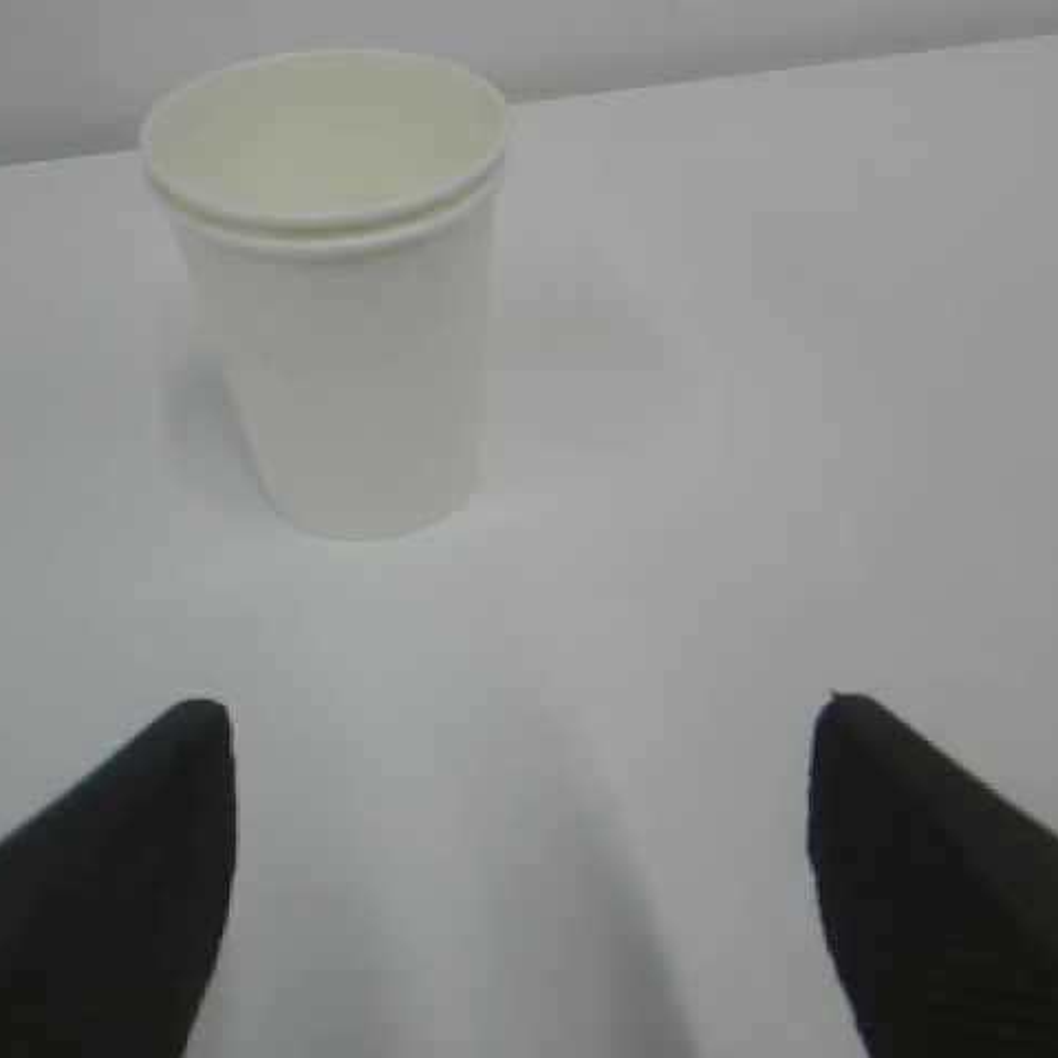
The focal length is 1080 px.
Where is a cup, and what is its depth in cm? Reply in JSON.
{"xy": [342, 287], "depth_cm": 19.3}
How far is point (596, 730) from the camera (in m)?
0.205
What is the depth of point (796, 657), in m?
0.217
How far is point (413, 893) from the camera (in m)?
0.181
